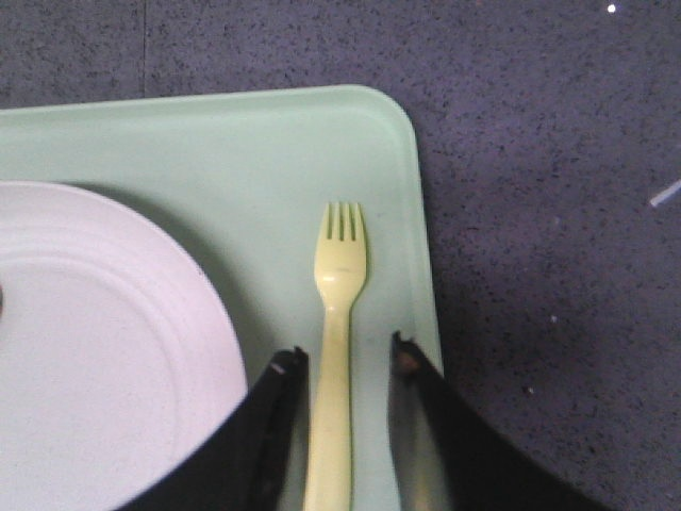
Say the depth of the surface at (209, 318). 24.9 centimeters
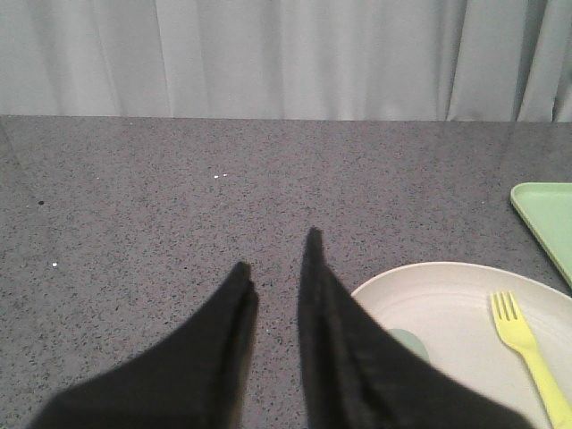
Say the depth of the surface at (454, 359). 33.7 centimeters
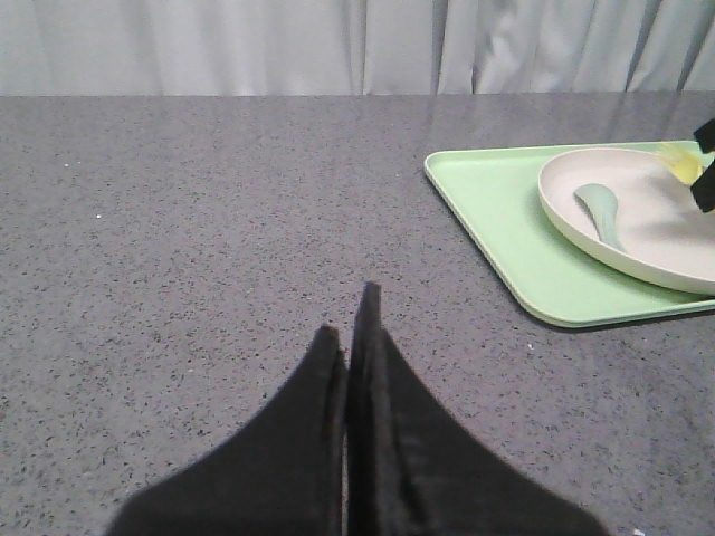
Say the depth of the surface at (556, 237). 48.7 centimeters
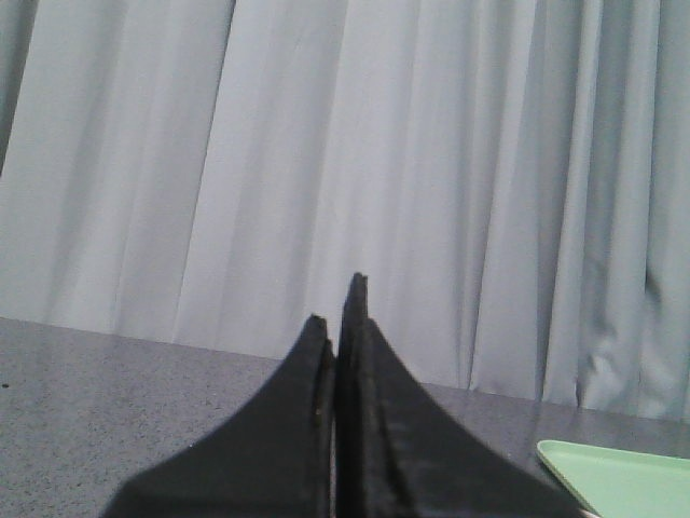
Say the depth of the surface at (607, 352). 80.2 centimeters
